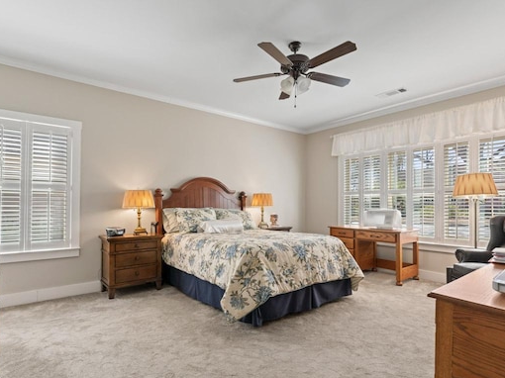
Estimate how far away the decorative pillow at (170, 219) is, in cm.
427.0
